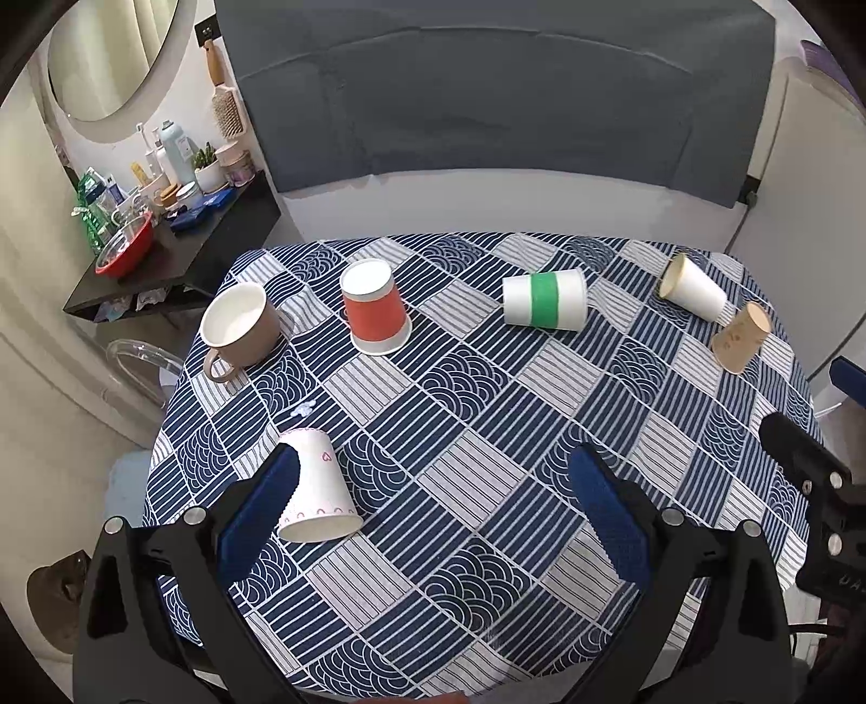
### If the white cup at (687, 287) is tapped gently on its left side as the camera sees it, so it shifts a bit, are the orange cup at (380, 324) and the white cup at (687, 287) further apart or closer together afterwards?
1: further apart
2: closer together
1

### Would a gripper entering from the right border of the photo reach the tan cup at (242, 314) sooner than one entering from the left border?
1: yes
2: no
2

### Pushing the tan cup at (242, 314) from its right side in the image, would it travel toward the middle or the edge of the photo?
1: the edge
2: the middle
1

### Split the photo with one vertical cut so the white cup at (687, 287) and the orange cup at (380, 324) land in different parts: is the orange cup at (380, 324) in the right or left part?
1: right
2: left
2

